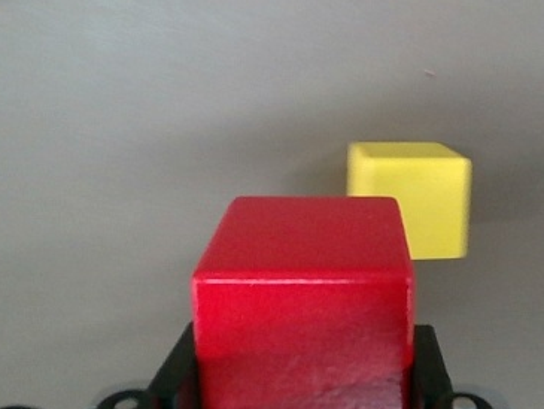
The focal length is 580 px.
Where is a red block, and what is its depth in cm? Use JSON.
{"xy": [303, 281], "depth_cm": 13.0}
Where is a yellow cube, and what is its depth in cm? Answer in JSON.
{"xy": [428, 176], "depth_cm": 26.2}
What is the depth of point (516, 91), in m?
0.32
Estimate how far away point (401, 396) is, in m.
0.14
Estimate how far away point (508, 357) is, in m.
0.34
